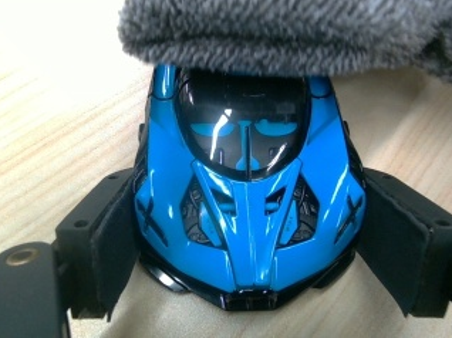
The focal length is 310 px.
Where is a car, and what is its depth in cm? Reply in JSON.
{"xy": [248, 178], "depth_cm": 7.9}
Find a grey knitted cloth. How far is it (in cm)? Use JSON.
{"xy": [260, 36], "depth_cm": 8.3}
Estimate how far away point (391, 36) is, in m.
0.08
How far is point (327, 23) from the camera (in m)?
0.08
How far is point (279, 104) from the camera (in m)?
0.09
